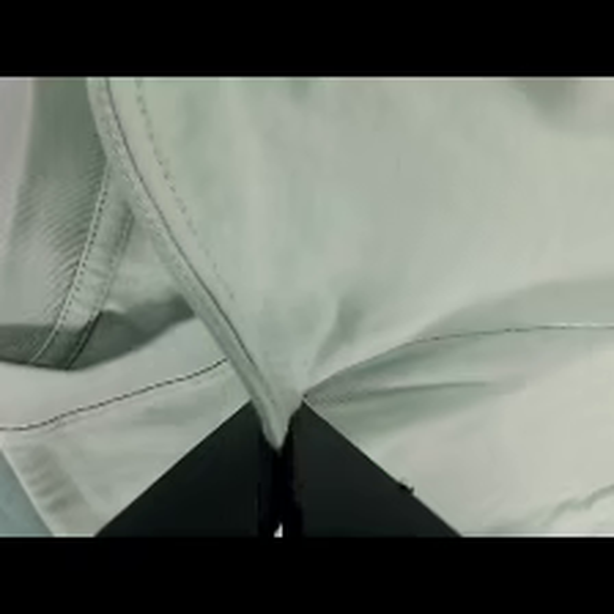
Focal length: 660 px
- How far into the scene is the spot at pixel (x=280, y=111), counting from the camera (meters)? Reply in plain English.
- About 0.175m.
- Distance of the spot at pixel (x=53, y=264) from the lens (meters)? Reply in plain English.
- About 0.178m from the camera.
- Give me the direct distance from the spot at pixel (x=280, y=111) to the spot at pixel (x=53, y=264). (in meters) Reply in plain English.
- ~0.074m
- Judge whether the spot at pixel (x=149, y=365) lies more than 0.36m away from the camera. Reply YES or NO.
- NO.
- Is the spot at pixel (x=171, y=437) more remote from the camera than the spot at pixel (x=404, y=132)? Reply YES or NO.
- YES.
